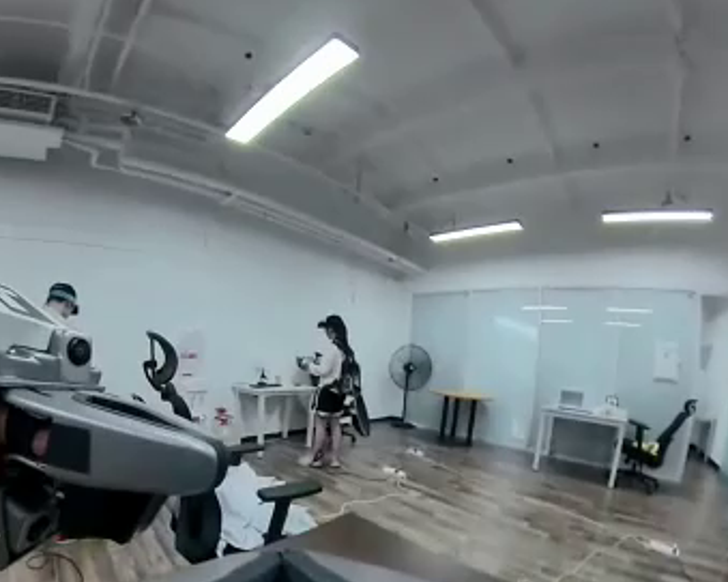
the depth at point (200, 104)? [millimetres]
3022 millimetres.
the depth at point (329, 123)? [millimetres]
3777 millimetres.
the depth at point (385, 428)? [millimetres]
5076 millimetres.
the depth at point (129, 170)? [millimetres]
2610 millimetres.
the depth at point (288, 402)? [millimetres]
3927 millimetres.
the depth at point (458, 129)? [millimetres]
3864 millimetres.
